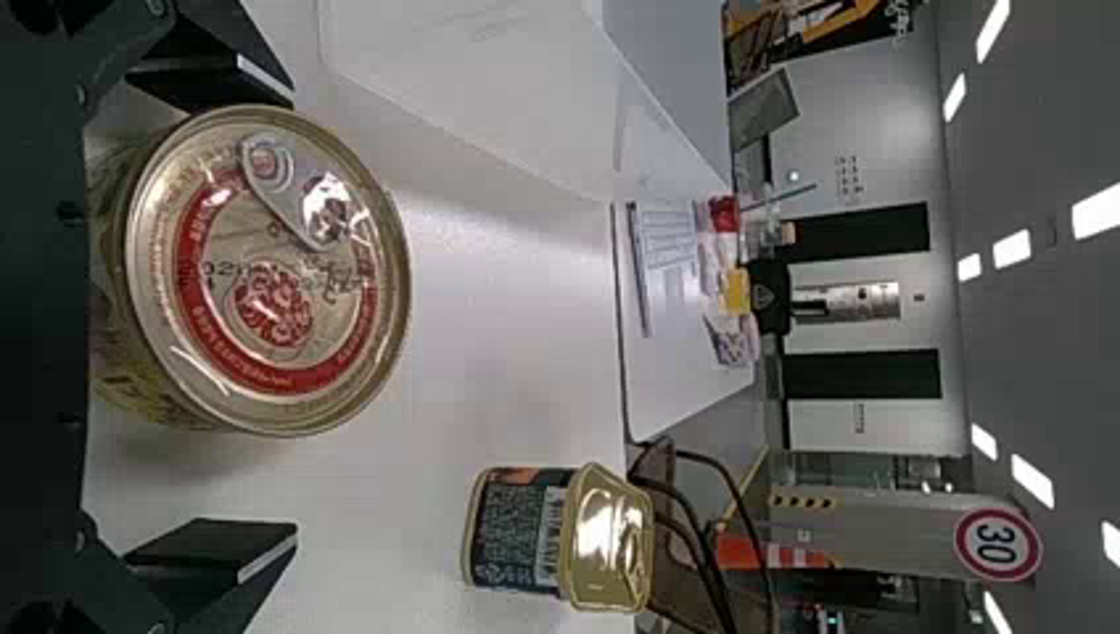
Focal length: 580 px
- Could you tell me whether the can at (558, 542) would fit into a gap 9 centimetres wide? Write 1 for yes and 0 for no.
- 1
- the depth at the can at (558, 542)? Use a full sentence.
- Seen from the camera, the can at (558, 542) lies at a depth of 21.8 centimetres.
